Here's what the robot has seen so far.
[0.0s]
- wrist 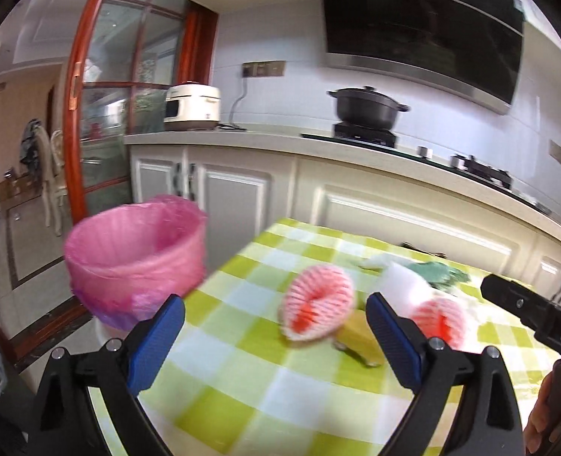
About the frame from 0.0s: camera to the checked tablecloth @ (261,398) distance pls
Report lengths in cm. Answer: Along the camera's viewing axis, the checked tablecloth @ (261,398) is 17.2cm out.
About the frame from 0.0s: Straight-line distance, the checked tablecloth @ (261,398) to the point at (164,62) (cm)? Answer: The Euclidean distance from the checked tablecloth @ (261,398) to the point at (164,62) measures 148.1cm.
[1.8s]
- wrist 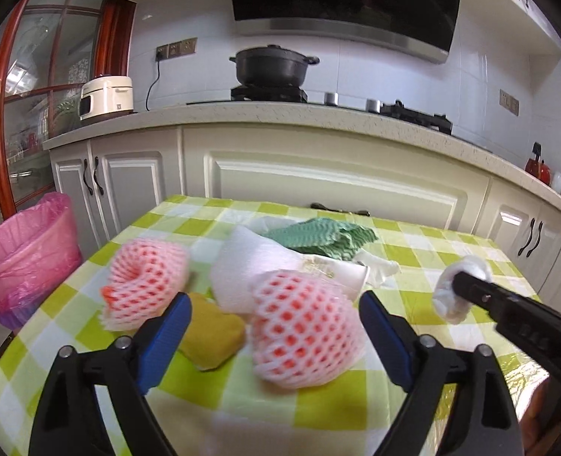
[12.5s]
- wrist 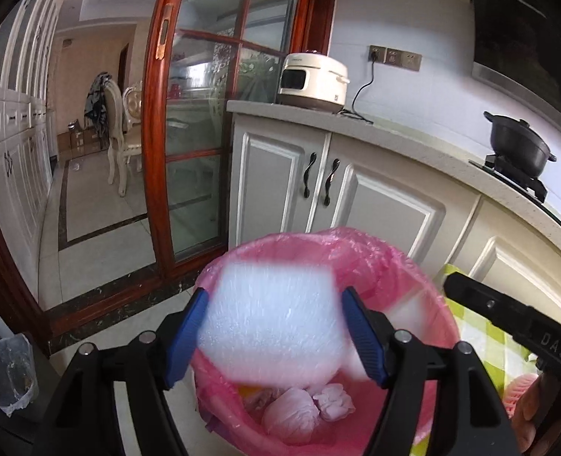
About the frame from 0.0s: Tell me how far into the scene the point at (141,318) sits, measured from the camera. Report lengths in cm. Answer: The z-distance from the camera to the point at (141,318) is 22.8cm.
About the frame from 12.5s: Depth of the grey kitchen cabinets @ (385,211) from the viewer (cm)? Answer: The photo places the grey kitchen cabinets @ (385,211) at a depth of 49.8cm.
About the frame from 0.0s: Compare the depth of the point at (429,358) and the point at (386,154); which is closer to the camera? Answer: Comparing the point at (429,358) with the point at (386,154), the nearer to the camera is the point at (429,358).
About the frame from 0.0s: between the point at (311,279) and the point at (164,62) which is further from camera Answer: Given the point at (311,279) and the point at (164,62), the farther one from the lens is the point at (164,62).
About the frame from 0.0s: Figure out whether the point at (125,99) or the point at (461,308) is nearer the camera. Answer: Out of the point at (461,308) and the point at (125,99), closest to the camera is the point at (461,308).
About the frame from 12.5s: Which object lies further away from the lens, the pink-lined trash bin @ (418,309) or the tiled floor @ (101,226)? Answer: Depth comparison of the pink-lined trash bin @ (418,309) and the tiled floor @ (101,226): the farther is the tiled floor.
